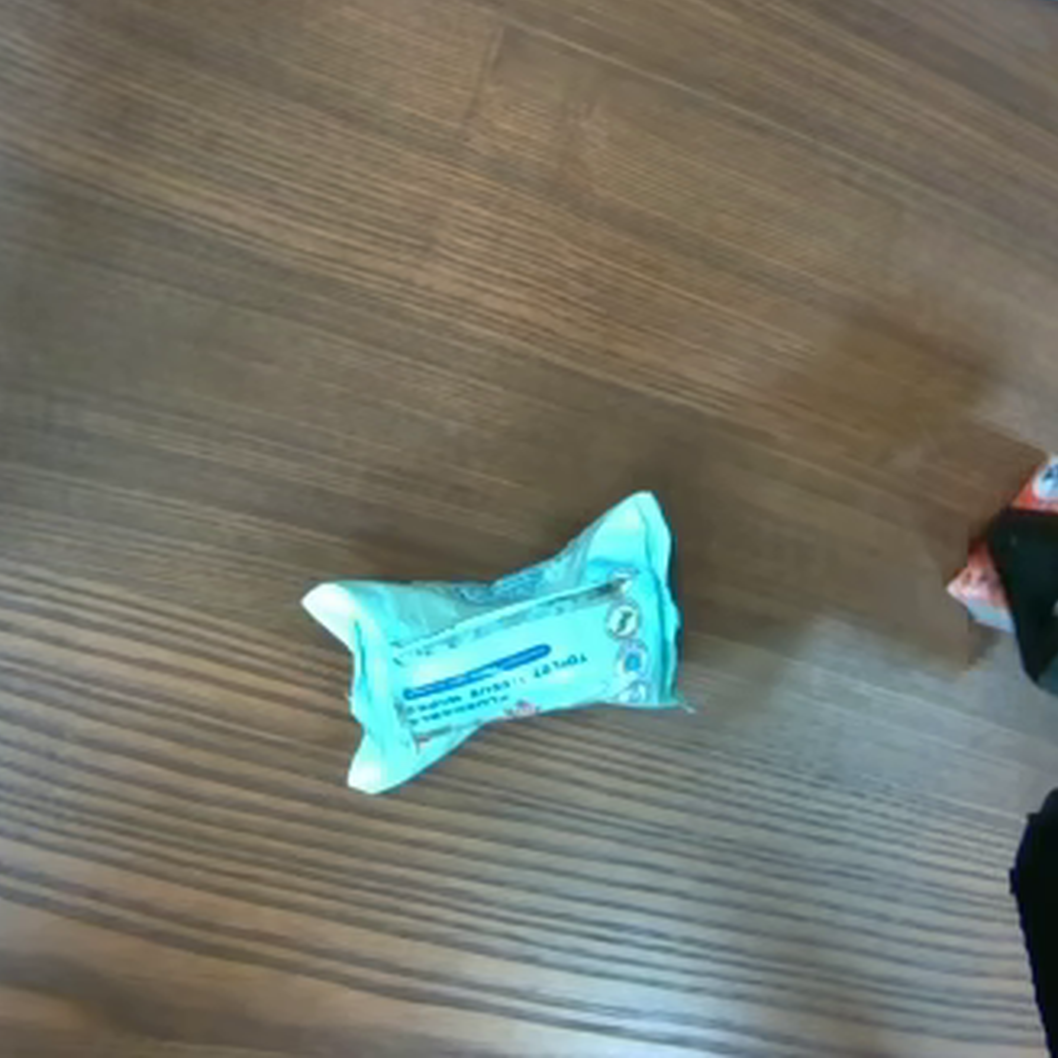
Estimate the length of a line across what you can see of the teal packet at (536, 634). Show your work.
Physical size ≈ 10.9 cm
Opposite edges: (352, 688), (671, 596)
Apparent size = √((671 - 352)² + (688 - 596)²) = 332 px
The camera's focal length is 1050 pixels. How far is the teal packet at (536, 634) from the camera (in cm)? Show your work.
Depth = focal length × physical size / apparent size = 1050 × 10.9 / 332 = 34.5 cm
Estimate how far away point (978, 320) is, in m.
0.418
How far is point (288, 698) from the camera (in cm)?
36.2
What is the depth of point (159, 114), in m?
0.330
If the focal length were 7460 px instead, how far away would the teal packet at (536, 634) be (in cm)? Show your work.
Depth = focal length × physical size / apparent size = 7460 × 10.9 / 332 = 244.9 cm
